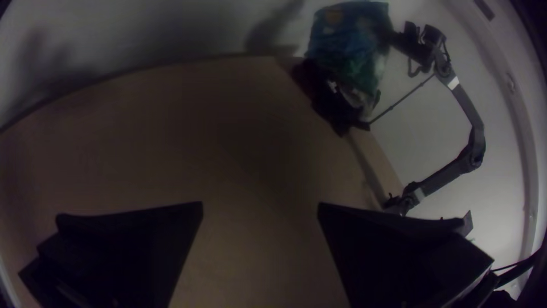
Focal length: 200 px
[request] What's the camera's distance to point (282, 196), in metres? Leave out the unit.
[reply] 0.387
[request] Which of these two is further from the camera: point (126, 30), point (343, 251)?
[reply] point (126, 30)
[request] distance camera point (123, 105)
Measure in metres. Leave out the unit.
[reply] 0.304
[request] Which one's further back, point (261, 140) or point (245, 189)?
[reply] point (261, 140)
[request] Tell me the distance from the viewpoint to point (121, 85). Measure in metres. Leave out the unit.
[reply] 0.316
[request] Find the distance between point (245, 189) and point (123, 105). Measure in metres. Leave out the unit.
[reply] 0.288
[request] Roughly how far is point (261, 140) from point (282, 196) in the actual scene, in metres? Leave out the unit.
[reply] 0.129
